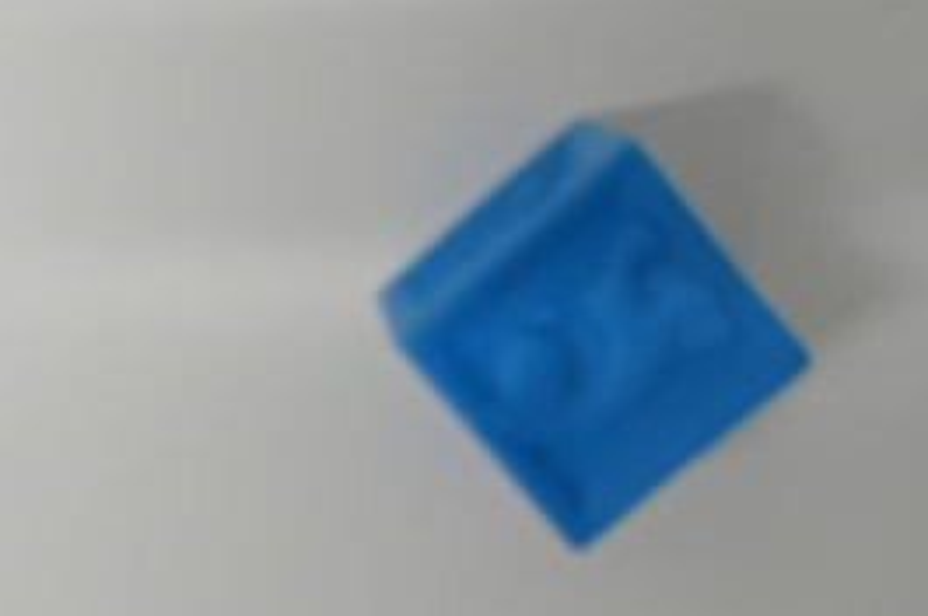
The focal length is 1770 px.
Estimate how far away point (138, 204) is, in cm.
35.8
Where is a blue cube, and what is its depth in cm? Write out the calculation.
Position in the image: (583, 320)
Edge pixels: (475, 424), (706, 232)
Size in the image = √((706 - 475)² + (424 - 232)²) = 300 px
Physical size ≈ 5.3 cm
Depth = focal length × physical size / size in the image = 1770 × 5.3 / 300 = 31.3 cm
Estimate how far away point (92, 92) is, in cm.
35.3
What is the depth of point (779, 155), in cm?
35.7
